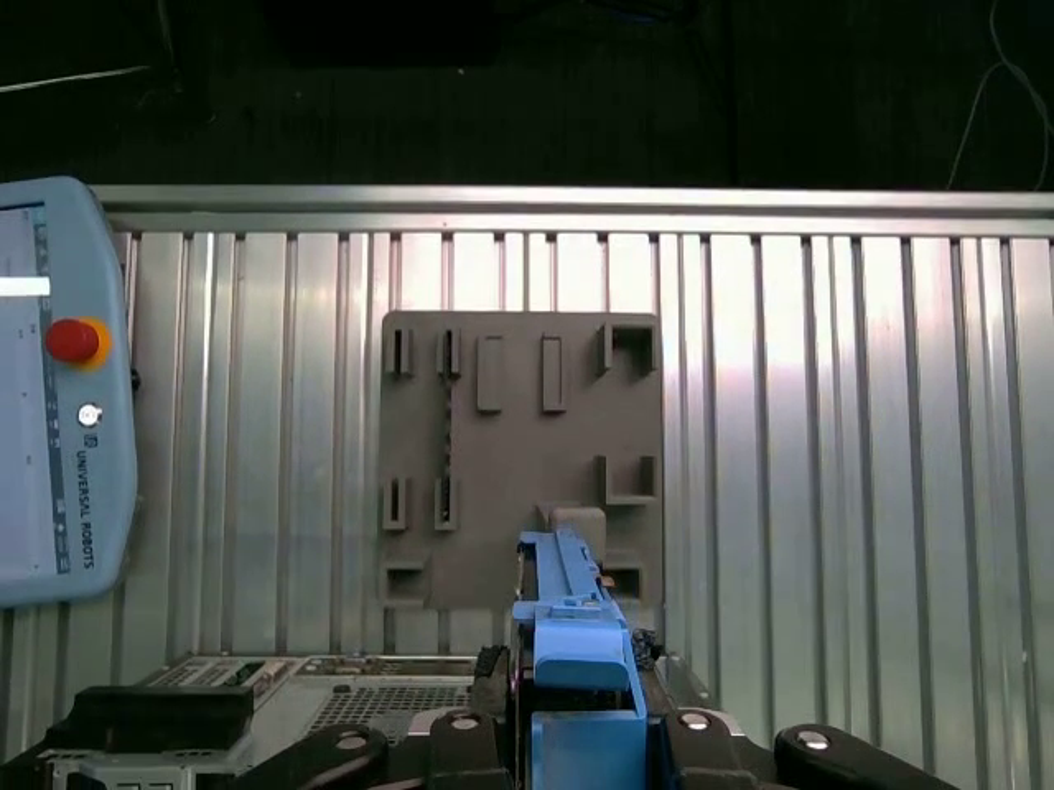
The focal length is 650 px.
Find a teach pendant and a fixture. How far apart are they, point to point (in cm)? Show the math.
Teach pendant: at (50, 397), depth: about 44.4 cm
Fixture: at (519, 446), depth: about 47.7 cm
Gap across the image: about 32.5 cm
Depth gap = 47.7 - 44.4 = 3.3 cm
Straight-line distance = sqrt(gap across the image^2 + depth gap^2) = sqrt(32.5^2 + 3.3^2) = 32.7 cm
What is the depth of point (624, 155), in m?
1.32
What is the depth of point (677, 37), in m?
1.34
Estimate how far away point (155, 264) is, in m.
0.49
